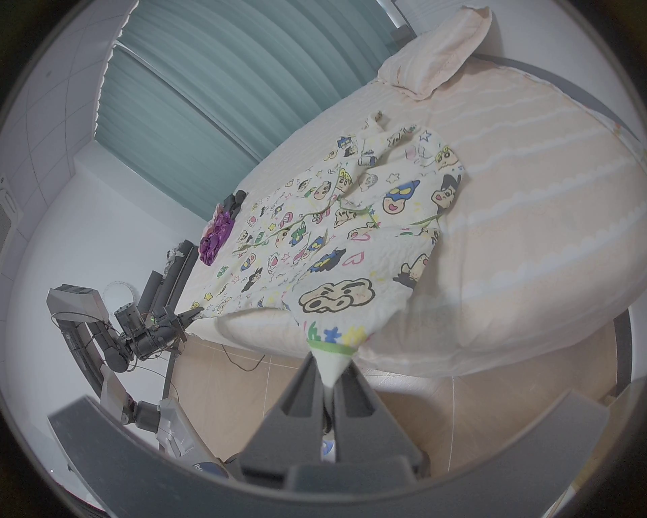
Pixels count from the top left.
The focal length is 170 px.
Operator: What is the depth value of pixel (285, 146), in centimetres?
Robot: 106.1 cm.
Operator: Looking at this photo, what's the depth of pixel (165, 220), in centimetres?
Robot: 202.2 cm.
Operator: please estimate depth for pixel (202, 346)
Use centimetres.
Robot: 141.2 cm.
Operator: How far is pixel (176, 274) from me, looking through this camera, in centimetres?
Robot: 198.4 cm.
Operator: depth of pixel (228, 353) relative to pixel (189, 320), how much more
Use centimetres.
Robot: 69.4 cm.
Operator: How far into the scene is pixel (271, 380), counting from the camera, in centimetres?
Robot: 73.7 cm.
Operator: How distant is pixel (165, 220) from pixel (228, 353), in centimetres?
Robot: 230.9 cm.
